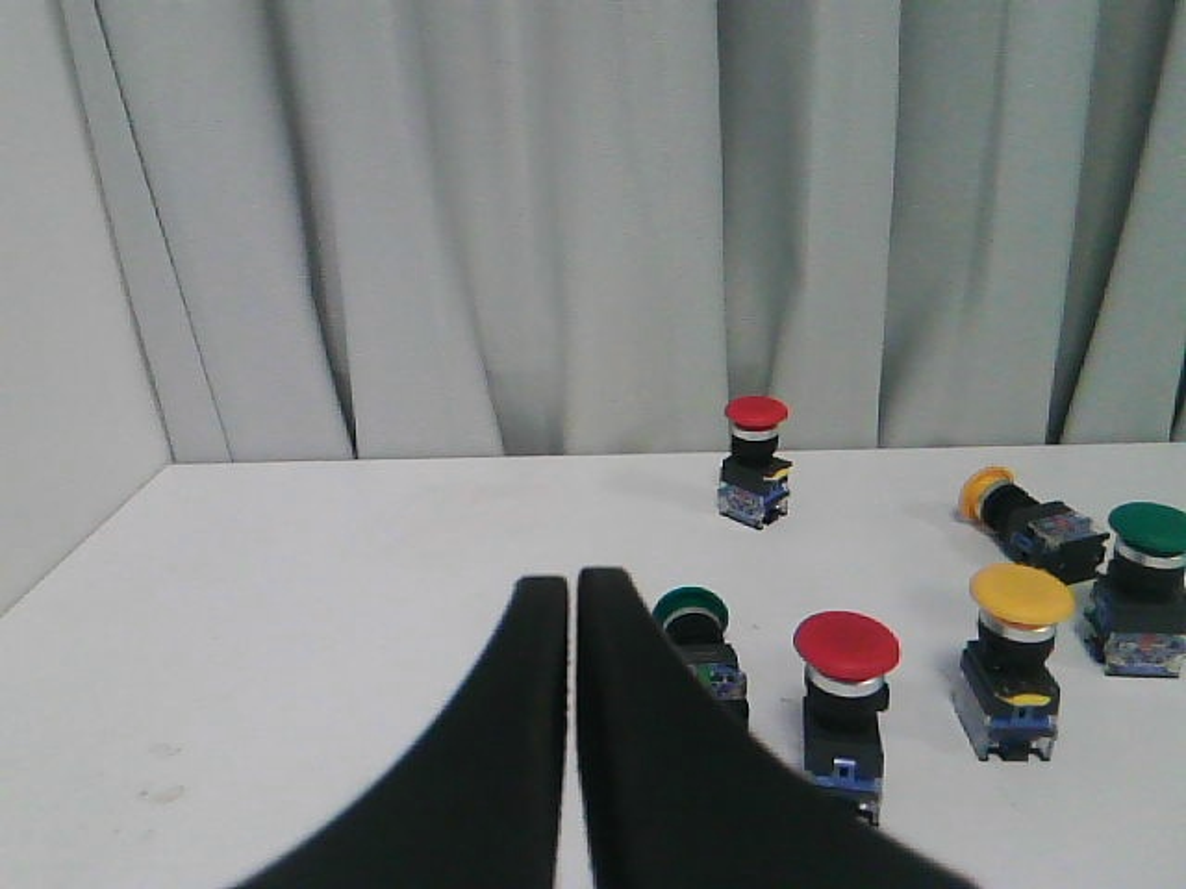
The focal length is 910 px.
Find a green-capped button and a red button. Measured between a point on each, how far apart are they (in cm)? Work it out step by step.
Green-capped button: pixel (1151, 528), depth ≈ 40.7 cm
Red button: pixel (845, 647), depth ≈ 35.9 cm
Offset across the image ≈ 15.4 cm
Depth offset = 40.7 - 35.9 = 4.8 cm
Total distance = sqrt(offset across the image^2 + depth offset^2) = sqrt(15.4^2 + 4.8^2) = 16.1 cm
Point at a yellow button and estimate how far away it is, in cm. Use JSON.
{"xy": [1020, 593], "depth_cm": 36.2}
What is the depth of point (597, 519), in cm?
58.9
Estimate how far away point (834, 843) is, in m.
0.063
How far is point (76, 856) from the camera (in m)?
0.356
